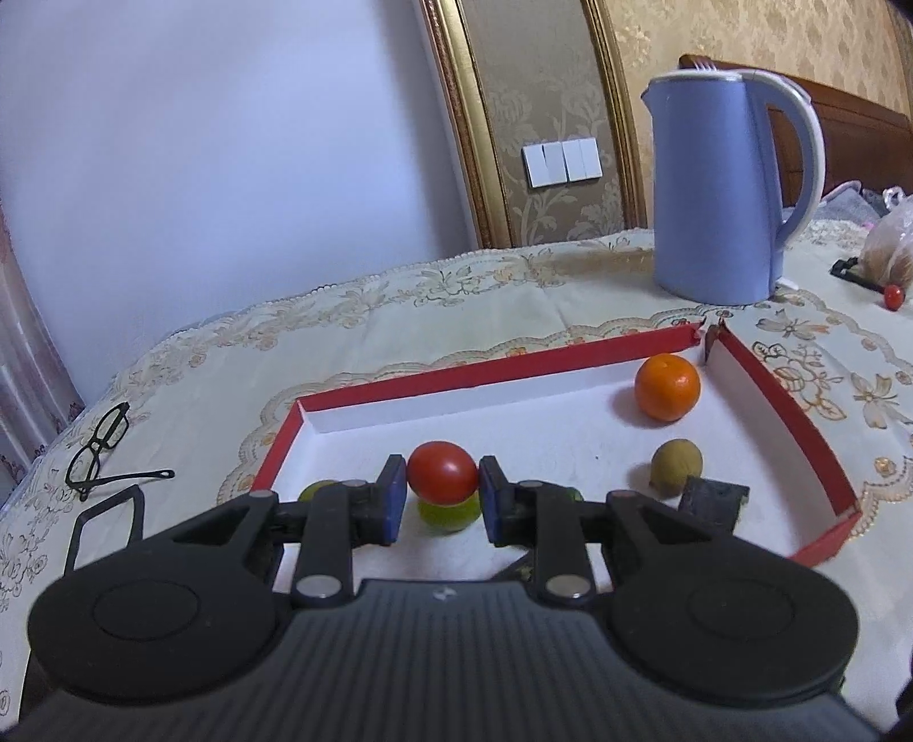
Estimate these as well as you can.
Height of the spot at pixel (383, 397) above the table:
0.9 in
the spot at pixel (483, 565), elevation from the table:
0.0 in
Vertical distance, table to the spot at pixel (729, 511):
1.3 in
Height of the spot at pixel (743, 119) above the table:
7.1 in
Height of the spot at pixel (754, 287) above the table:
0.7 in
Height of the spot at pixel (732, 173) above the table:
5.1 in
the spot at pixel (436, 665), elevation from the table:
5.1 in
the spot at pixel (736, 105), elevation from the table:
7.7 in
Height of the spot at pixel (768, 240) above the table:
2.5 in
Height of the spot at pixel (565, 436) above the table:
0.0 in
